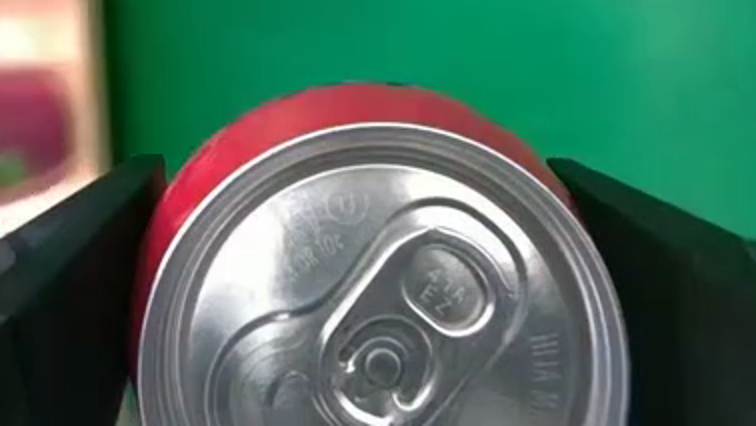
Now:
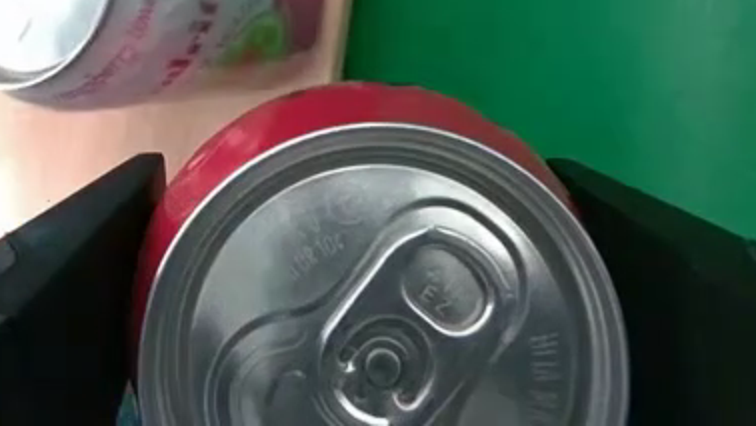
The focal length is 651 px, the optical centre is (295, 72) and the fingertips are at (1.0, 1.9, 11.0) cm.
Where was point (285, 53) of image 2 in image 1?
[28, 174]
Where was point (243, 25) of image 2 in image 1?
out of view
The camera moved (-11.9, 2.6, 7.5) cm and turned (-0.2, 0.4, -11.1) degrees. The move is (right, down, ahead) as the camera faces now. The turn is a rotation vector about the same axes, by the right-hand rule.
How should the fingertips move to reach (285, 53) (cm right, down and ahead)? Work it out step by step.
Same point in image 1: (28, 174)
Lens distortion: small
Without the rotation = (28, 174) rotated by (0.2, -0.4, 11.1) degrees = (8, 118)
Parallax in x = 8 - 285 = -277 px
Pixels from centre = 8 - 295 = -287 px
Depth = (focal length · move right - pixels from centre · move ahead) / parallax = (651 · (-11.9) - (-287) · 7.5) / (-277) = (-7746.9 - (-2152.5)) / (-277) = -5594.4 / (-277) = 20.2 cm
Right of the camera = (x - centre x) · depth / focal length = (285 - 295) · 20.2 / 651 = -0.3 cm
Down from the camera = (y - centre y) · depth / focal length = (53 - 72) · 20.2 / 651 = -0.6 cm
Offset = (right, down, depth) - fingertips = (-0.3, -0.6, 20.2) - (1.0, 1.9, 11.0) = (-1.3, -2.5, 9.2) cm
Would closing now pinch that exact spot? no
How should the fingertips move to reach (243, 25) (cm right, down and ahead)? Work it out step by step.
Same point in image 1: out of view, so can't triangulate
Estimated depth ≈ 16.4 cm
Right of the camera = (x - centre x) · depth / focal length = (243 - 295) · 16.4 / 651 = -1.3 cm
Down from the camera = (y - centre y) · depth / focal length = (25 - 72) · 16.4 / 651 = -1.2 cm
Offset = (right, down, depth) - fingertips = (-1.3, -1.2, 16.4) - (1.0, 1.9, 11.0) = (-2.3, -3.1, 5.4) cm
Would closing now pinch that exact spot? no
